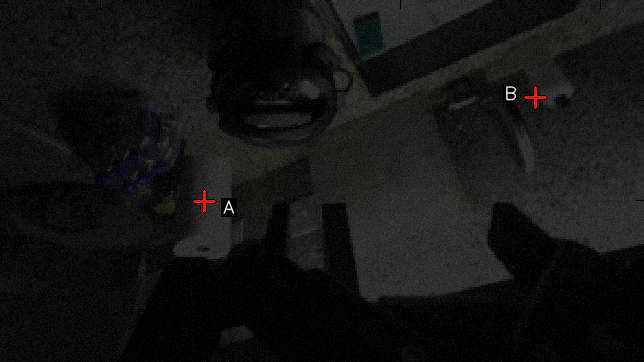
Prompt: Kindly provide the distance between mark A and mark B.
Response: approximately 92.7 cm

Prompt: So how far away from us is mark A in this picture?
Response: approximately 101.7 cm

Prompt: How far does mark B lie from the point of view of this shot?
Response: approximately 96.6 cm

